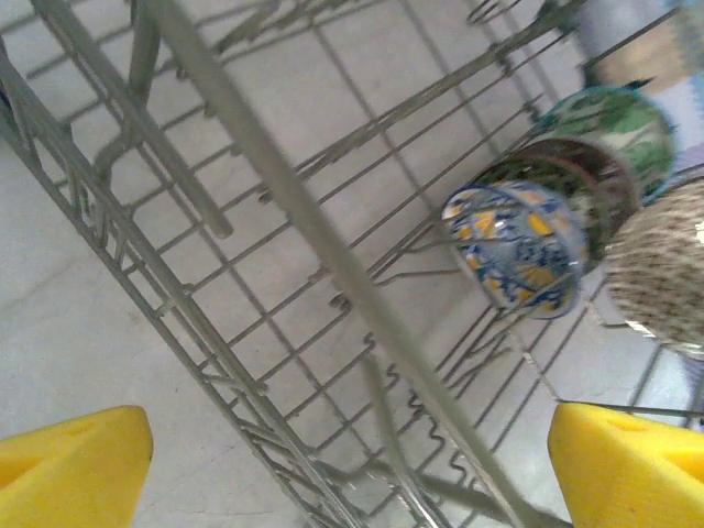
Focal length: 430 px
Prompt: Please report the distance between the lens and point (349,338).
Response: 0.336 metres.

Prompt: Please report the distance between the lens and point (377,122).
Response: 0.390 metres.

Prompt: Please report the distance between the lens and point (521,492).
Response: 0.386 metres.

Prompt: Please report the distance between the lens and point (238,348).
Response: 0.295 metres.

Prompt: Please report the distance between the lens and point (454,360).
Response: 0.381 metres.

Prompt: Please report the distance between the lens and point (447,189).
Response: 0.413 metres.

